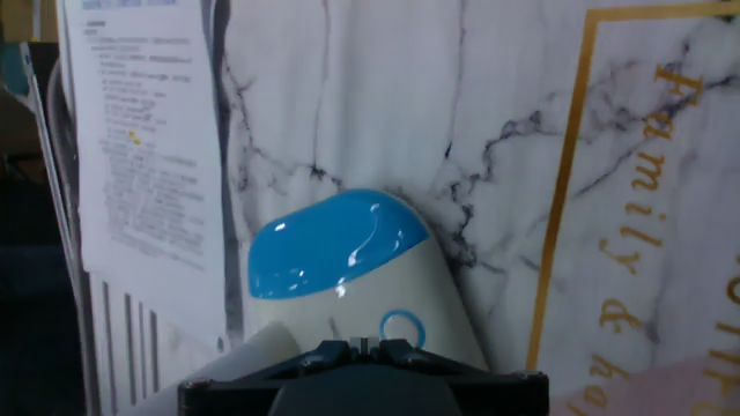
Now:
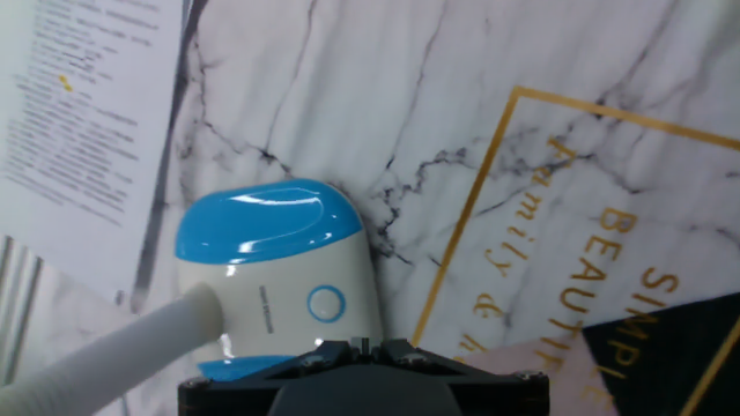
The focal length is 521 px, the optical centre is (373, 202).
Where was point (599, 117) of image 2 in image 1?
[728, 19]
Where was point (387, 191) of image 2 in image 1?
[453, 186]
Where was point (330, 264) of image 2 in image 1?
[398, 287]
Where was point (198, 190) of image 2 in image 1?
[261, 221]
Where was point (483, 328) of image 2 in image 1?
[620, 346]
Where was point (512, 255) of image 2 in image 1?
[639, 243]
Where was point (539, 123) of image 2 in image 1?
[636, 52]
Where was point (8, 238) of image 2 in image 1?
[127, 295]
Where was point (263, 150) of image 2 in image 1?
[311, 166]
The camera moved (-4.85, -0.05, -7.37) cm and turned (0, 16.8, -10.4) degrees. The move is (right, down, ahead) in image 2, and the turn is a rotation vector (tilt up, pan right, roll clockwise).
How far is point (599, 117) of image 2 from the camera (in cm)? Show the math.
In image 1: (728, 19)
Lens distortion: small
Without the rotation = (728, 19) rotated by (0, -16.8, 10.4) degrees = (560, 90)
Parallax in x = 560 - 599 = -39 px
Pixels from centre = 560 - 373 = 187 px
Depth = (focal length × move right - pixels from centre × move ahead) / parallax = (521 × (-4.85) - 187 × (-7.37)) / (-39) = (-2526.85 - (-1378.19)) / (-39) = -1148.66 / (-39) = 29.5 cm
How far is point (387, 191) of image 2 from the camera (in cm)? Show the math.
In image 1: (453, 186)
Lens distortion: small
Without the rotation = (453, 186) rotated by (0, -16.8, 10.4) degrees = (302, 187)
Parallax in x = 302 - 387 = -85 px
Pixels from centre = 302 - 373 = -71 px
Depth = (focal length × move right - pixels from centre × move ahead) / parallax = (521 × (-4.85) - (-71) × (-7.37)) / (-85) = (-2526.85 - 523.27) / (-85) = -3050.12 / (-85) = 35.9 cm
